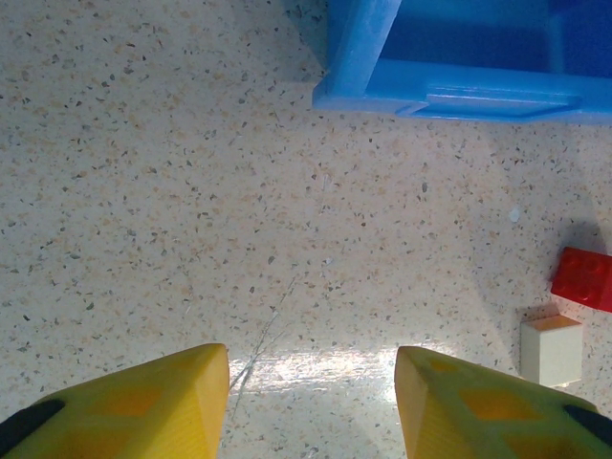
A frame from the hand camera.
depth from camera, the red lego seen at (583, 277) vs the blue tray seen at (445, 78): farther
Since the red lego seen at (583, 277) won't move, the blue tray seen at (445, 78) must go to the right in the image to meet it.
the blue tray seen at (445, 78) is the destination; in depth from the camera, the white lego seen at (551, 341) goes closer
Relative to the blue tray seen at (445, 78), the white lego seen at (551, 341) is on the right in the image.
